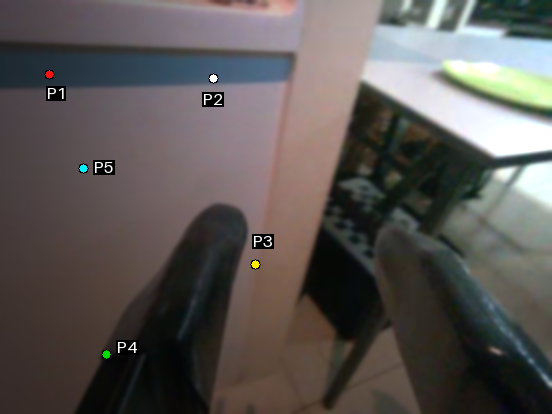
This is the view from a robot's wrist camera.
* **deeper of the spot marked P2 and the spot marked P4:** The spot marked P2
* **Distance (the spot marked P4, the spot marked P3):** 54.4 cm
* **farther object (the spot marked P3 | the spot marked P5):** The spot marked P3
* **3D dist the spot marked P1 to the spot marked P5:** 9.9 cm
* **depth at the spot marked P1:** 30.4 cm
